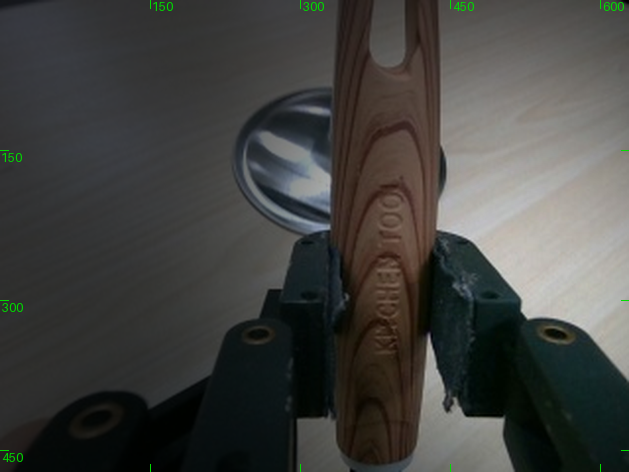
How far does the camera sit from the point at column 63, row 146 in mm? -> I'd say 296 mm.
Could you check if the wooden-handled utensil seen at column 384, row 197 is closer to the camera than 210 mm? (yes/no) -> Yes.
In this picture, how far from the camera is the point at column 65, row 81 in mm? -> Close to 338 mm.
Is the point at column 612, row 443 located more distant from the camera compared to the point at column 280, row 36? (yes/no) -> No.
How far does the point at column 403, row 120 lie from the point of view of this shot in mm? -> 87 mm, roughly.
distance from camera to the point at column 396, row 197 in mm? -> 91 mm.
